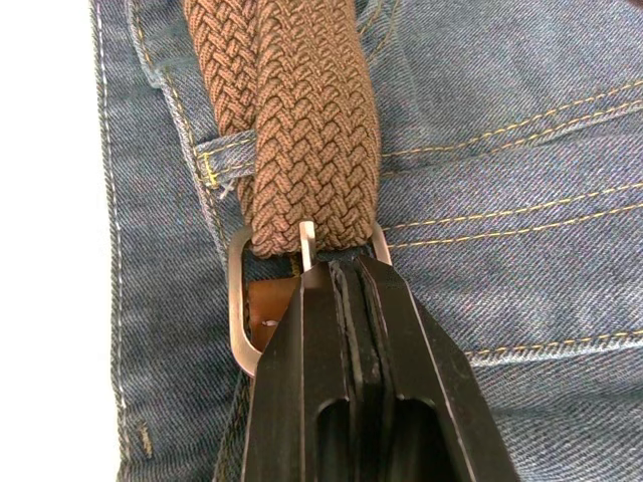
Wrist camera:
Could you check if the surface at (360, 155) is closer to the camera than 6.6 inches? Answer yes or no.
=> yes
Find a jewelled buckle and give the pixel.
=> jewelled buckle not found
